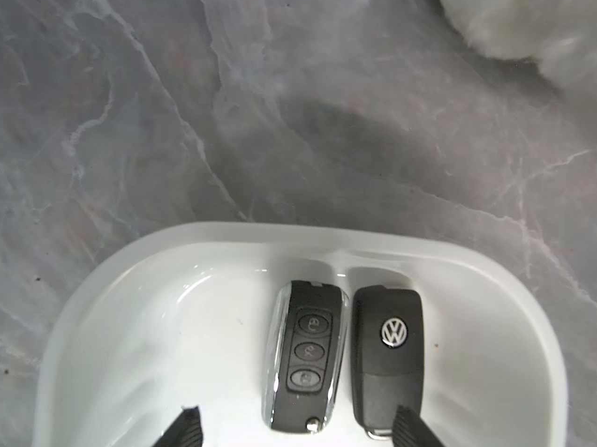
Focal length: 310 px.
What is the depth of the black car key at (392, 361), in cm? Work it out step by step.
Real size ≈ 3.3 cm
Edges: (351, 361), (423, 362)
Size in pixels = √((423 - 351)² + (362 - 361)²) = 72 px
Distance = focal length · real size / size in pixels = 310 · 3.3 / 72 = 14.2 cm
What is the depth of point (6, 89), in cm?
14.8
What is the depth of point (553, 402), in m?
0.102
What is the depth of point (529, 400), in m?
0.109
